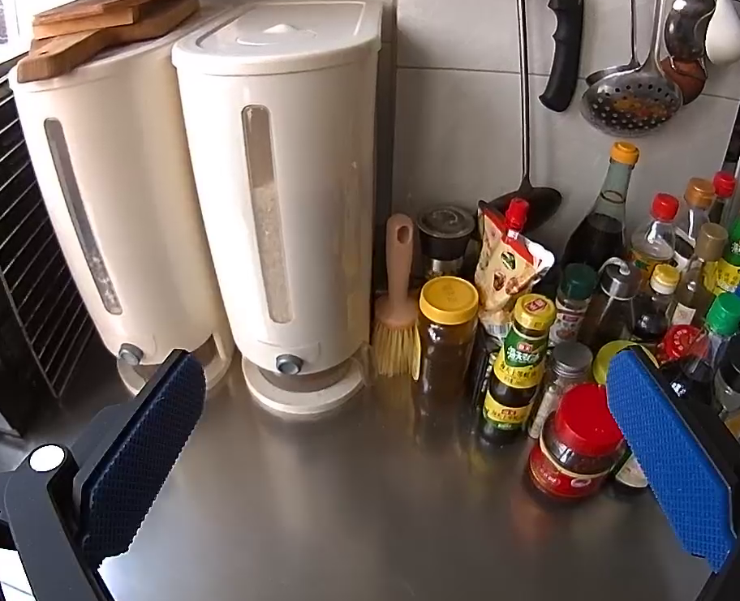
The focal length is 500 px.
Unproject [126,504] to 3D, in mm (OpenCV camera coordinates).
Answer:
(-45, 40, 80)

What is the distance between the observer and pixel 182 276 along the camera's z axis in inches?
18.50

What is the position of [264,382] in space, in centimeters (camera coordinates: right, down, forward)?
(-12.2, 9.7, 56.9)

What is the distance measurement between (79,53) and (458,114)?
14.78 inches

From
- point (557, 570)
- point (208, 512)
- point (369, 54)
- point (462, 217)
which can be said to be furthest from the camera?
point (462, 217)

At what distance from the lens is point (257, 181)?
14.00 inches

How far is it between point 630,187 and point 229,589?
626 millimetres

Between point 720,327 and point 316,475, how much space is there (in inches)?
15.61

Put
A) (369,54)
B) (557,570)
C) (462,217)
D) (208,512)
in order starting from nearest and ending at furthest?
(369,54), (557,570), (208,512), (462,217)

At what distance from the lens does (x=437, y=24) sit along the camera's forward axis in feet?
1.423

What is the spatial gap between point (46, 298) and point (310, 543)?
392 millimetres

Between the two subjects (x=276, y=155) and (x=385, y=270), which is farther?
(x=385, y=270)

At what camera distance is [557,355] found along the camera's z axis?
45.6cm

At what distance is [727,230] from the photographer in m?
0.427

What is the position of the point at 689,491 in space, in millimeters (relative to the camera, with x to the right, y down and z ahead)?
(56, 37, 73)

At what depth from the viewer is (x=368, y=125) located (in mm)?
375

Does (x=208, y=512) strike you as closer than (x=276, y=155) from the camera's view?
No

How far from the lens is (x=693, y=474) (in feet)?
0.237

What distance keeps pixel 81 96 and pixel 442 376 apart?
1.433 ft

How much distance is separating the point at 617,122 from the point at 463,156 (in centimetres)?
17.6

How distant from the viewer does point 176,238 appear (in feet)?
1.449

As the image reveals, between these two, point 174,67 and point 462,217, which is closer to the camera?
point 174,67

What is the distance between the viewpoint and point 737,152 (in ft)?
1.720
